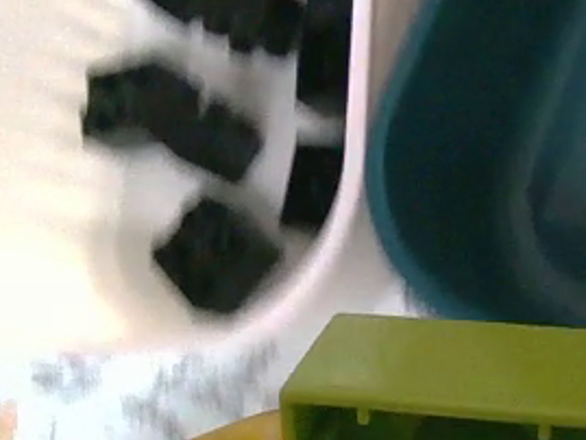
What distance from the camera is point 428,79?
0.221 meters

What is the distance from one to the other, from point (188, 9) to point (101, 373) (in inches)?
5.44

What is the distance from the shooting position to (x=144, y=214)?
1.114 feet

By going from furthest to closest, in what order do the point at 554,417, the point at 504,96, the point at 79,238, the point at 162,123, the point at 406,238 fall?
the point at 79,238, the point at 162,123, the point at 504,96, the point at 406,238, the point at 554,417

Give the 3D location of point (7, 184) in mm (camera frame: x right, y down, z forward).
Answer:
(-99, -14, 322)

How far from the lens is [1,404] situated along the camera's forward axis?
0.355 meters

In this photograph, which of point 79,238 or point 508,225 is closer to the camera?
point 508,225

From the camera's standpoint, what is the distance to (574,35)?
256 mm

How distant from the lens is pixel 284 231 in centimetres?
27.4

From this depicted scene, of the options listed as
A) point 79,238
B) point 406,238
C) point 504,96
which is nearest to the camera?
point 406,238

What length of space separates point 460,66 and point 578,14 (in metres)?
0.056

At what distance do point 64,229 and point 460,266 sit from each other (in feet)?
0.568

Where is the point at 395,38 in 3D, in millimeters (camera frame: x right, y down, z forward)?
(29, -52, 238)

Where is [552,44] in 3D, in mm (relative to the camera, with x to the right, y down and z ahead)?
(81, -55, 256)

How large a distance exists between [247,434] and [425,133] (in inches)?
5.90

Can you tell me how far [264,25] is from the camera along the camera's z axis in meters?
0.291

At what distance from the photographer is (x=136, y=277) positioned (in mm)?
335

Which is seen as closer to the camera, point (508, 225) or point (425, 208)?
point (425, 208)

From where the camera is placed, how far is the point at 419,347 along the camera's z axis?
0.287 ft

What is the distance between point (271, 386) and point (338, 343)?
20.8cm

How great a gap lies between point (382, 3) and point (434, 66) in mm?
26

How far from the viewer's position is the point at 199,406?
0.306 m

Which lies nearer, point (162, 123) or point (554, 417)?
point (554, 417)
